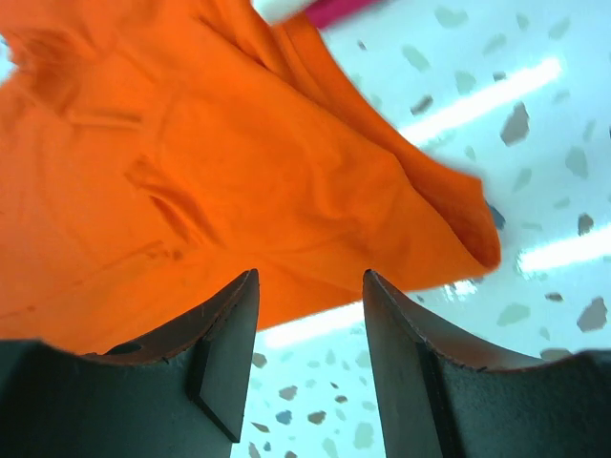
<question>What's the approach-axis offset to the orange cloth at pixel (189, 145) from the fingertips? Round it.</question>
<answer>6 in</answer>
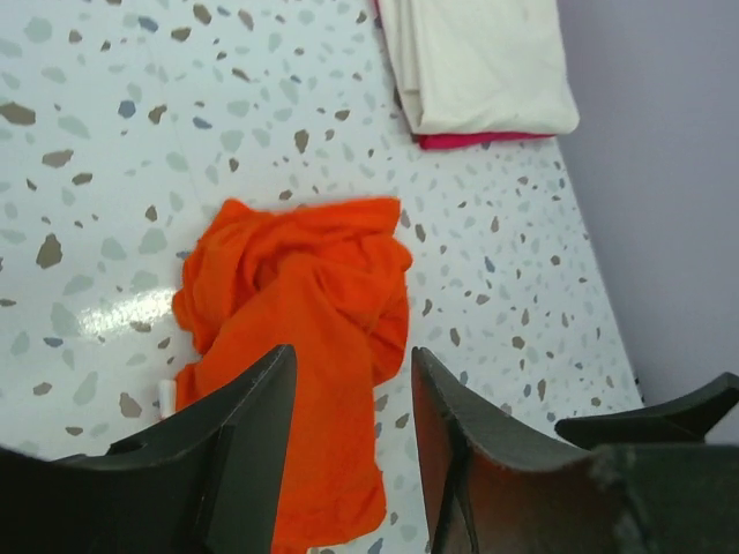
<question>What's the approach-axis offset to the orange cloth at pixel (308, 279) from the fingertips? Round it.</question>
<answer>6 in</answer>
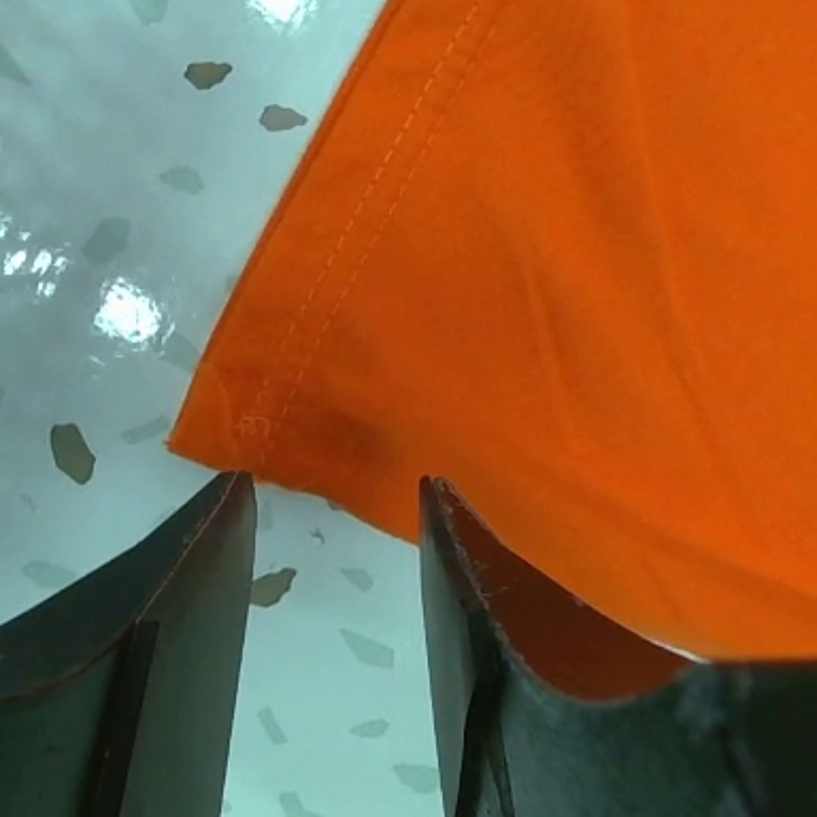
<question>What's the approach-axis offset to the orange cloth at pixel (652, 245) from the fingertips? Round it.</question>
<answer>2 in</answer>
